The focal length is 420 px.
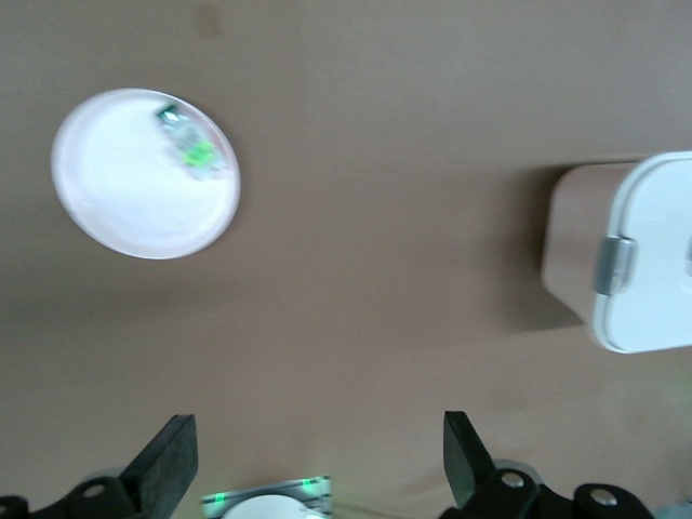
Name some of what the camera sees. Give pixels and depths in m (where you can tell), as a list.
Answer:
- small green-and-clear component (196, 149)
- white lidded box (649, 254): 0.453 m
- pink plate (130, 211): 0.479 m

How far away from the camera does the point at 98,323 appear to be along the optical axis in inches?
20.28

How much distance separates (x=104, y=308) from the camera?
511 millimetres

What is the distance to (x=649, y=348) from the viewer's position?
0.496m

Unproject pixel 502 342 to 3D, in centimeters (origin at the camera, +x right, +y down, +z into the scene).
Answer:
(23.8, 12.2, 65.2)

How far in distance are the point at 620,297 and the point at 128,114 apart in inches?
22.65

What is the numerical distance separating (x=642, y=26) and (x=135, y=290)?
0.721 metres

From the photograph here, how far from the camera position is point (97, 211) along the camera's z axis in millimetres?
471

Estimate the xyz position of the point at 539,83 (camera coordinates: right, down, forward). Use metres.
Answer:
(0.241, -0.230, 0.529)

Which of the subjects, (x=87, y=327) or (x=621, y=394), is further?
(x=621, y=394)

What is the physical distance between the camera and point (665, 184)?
1.411 ft

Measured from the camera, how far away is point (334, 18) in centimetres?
45.8

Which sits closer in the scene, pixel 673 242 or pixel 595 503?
pixel 595 503

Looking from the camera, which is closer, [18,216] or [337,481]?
[18,216]

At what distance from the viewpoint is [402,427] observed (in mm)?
668

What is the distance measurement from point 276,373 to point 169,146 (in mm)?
326

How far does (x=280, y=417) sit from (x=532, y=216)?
0.465 m

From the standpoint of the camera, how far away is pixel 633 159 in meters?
0.591
